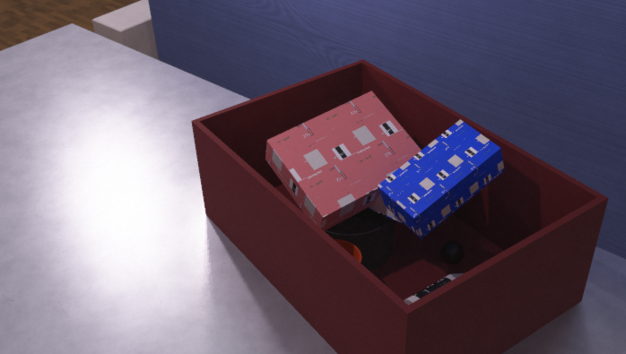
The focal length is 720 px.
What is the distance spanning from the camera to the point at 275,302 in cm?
124.2

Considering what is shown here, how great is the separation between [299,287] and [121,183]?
1.839ft

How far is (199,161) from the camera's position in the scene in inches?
53.68

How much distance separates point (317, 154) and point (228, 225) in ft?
0.819

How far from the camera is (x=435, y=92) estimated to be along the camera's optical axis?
1816 mm

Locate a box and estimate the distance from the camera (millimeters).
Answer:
(340,159), 1226 millimeters

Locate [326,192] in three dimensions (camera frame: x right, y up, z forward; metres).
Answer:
(0.021, -0.025, 1.188)

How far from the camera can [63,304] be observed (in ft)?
4.116

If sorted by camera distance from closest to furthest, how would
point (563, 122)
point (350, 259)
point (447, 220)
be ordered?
point (350, 259), point (447, 220), point (563, 122)

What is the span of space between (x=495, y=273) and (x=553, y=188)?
24.5 cm

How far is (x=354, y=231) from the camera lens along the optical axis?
1.378 metres

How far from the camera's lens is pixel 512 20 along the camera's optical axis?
62.12 inches

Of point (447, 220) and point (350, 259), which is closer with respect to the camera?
point (350, 259)

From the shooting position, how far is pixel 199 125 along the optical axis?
130.4 centimetres

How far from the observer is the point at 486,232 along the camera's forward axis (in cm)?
135.0

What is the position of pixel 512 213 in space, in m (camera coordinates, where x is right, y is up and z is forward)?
(0.352, -0.065, 1.270)

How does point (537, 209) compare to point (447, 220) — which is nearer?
point (537, 209)

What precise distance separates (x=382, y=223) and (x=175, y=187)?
0.454 metres
